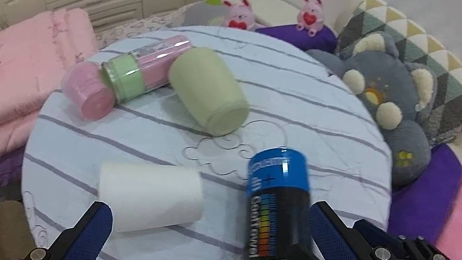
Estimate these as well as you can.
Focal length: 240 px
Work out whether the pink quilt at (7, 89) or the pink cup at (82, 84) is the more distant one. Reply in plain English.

The pink quilt sits farther back.

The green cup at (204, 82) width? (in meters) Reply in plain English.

0.07 metres wide.

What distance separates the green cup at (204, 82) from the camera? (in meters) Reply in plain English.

I'd estimate 0.28 metres.

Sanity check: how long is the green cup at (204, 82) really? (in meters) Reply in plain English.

It's about 0.12 metres long.

